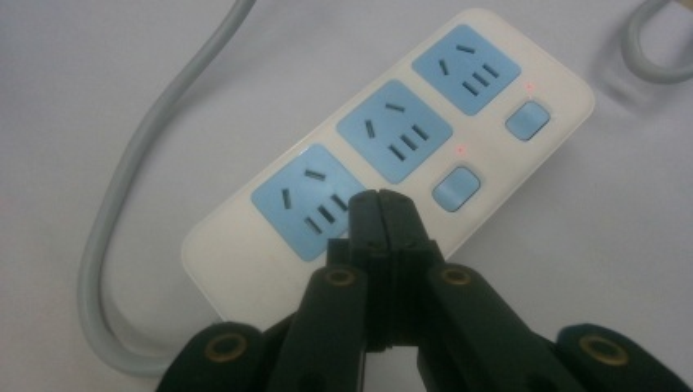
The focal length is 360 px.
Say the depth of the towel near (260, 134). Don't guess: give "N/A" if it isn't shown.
N/A

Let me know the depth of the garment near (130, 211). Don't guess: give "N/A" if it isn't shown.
N/A

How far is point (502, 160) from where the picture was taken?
Around 13.6 centimetres

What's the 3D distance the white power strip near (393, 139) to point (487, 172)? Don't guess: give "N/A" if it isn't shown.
Around 3.8 centimetres

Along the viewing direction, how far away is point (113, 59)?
Around 18.9 centimetres

